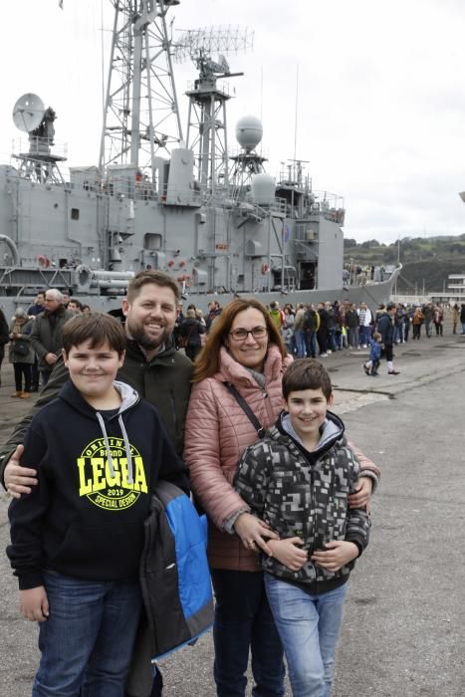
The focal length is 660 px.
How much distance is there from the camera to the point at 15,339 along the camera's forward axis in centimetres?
1095

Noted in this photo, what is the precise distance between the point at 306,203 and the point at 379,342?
19843 millimetres

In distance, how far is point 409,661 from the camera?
308 centimetres

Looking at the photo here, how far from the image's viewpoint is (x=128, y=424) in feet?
7.30

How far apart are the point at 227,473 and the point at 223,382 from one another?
360mm

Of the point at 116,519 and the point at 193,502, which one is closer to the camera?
the point at 116,519

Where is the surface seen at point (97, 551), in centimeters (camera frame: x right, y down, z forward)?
(-44, 66, 214)

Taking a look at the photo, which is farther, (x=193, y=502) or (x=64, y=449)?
(x=193, y=502)

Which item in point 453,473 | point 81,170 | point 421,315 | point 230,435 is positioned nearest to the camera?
point 230,435

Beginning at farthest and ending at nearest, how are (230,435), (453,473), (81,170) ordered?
(81,170)
(453,473)
(230,435)

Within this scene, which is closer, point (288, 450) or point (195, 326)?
point (288, 450)

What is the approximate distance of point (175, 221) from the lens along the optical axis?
2430cm

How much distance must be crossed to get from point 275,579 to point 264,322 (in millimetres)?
992

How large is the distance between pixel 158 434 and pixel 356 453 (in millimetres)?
866

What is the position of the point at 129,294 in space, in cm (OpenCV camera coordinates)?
(-41, -22, 265)

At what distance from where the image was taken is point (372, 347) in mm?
13500

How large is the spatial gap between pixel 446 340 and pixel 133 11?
17869mm

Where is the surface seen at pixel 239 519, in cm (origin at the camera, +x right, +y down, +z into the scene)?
(3, 63, 242)

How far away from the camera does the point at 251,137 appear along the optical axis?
104 ft

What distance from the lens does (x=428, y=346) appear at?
2347 cm

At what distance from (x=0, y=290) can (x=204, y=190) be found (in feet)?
44.3

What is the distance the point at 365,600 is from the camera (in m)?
3.71

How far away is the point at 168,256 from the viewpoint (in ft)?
79.1
